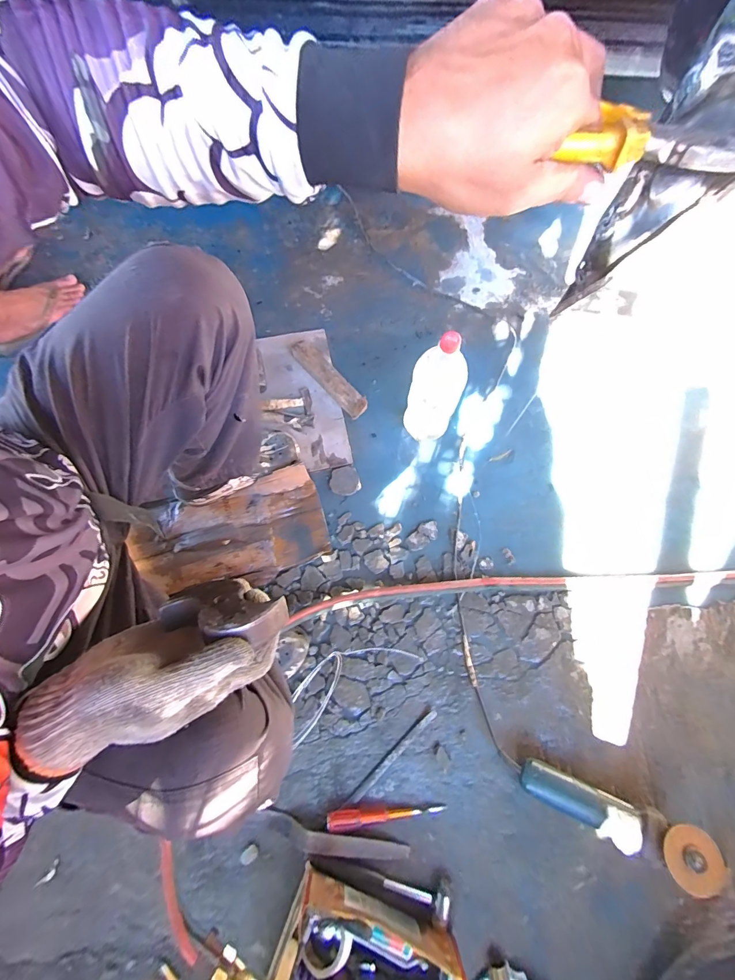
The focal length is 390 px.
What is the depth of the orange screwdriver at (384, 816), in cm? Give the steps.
Edges: (325, 827), (446, 805)
True span across the view ≈ 19.8 cm
Span in pixels = √((446 − 325)² + (827 − 805)²) = 123 px
Distance = focal length × true span ÷ span in pixels = 390 × 19.8 ÷ 123 = 62.8 cm
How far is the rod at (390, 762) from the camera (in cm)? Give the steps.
Edges: (434, 709), (348, 804)
True span across the view ≈ 22.0 cm
Span in pixels = √((434 − 348)² + (804 − 709)²) = 128 px
Distance = focal length × true span ÷ span in pixels = 390 × 22.0 ÷ 128 = 67.0 cm
